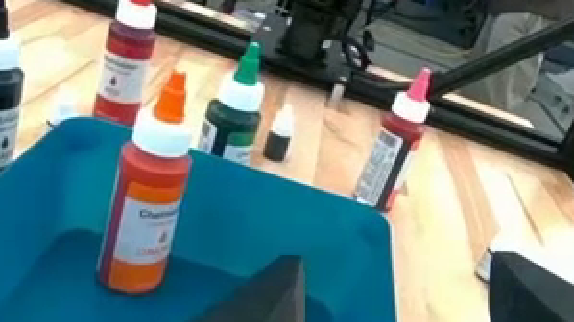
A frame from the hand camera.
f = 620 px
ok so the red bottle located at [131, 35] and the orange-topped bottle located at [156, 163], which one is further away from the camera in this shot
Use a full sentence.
Of the red bottle located at [131, 35] and the orange-topped bottle located at [156, 163], the one farther from the camera is the red bottle.
